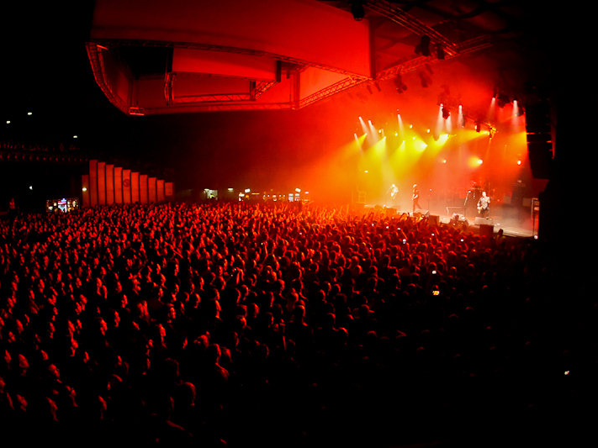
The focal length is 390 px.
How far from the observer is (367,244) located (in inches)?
292

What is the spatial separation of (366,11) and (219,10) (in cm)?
316

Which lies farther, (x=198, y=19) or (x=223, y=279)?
(x=198, y=19)

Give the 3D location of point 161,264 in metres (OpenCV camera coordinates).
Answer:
(-2.19, 0.64, 6.23)

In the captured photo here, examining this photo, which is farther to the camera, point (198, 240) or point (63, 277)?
point (198, 240)

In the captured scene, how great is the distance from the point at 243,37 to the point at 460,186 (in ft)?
53.5

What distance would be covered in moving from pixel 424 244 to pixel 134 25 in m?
6.37

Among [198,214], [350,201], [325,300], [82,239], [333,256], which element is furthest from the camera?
[350,201]

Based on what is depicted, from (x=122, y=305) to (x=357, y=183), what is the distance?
59.2 feet

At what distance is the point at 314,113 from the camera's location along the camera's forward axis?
19316 millimetres

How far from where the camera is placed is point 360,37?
26.3 ft

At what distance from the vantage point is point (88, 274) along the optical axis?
204 inches

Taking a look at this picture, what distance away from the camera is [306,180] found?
2190 cm

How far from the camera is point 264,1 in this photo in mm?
6885

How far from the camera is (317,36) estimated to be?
24.6 feet

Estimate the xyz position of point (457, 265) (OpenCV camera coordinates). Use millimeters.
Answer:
(2630, 686, 6381)

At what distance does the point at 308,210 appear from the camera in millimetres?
13941

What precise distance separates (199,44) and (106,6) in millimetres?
1501

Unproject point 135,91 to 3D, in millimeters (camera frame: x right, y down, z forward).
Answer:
(-5882, -4793, 14146)

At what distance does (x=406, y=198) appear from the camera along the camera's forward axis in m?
22.8

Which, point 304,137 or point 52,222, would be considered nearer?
point 52,222

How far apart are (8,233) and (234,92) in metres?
7.71

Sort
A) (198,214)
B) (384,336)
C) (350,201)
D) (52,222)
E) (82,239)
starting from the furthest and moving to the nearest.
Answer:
(350,201) → (198,214) → (52,222) → (82,239) → (384,336)
